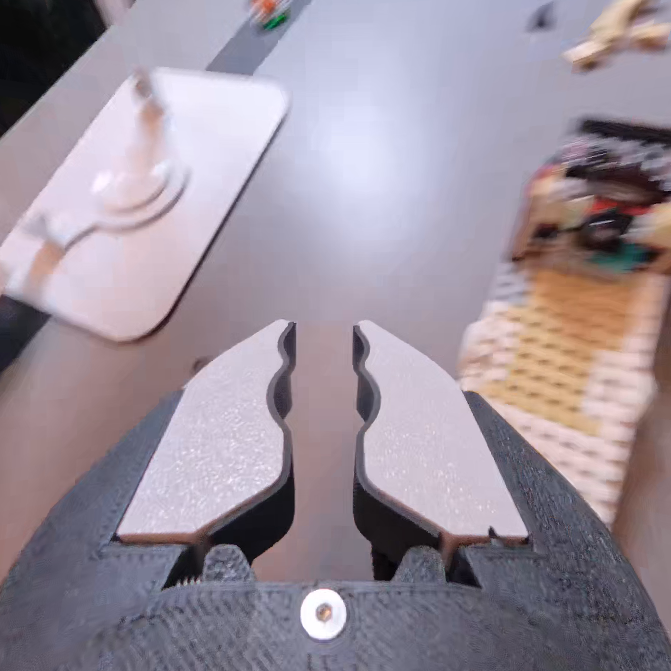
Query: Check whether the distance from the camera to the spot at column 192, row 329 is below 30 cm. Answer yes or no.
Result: yes
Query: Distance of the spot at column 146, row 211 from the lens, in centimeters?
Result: That's 27.1 cm.
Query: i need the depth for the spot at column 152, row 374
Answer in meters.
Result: 0.228 m or so.
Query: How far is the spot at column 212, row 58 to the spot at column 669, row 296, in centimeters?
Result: They're about 37.5 cm apart.
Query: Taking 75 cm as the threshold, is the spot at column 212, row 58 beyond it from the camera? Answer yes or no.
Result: no
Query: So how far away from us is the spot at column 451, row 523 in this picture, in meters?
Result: 0.064 m from the camera.
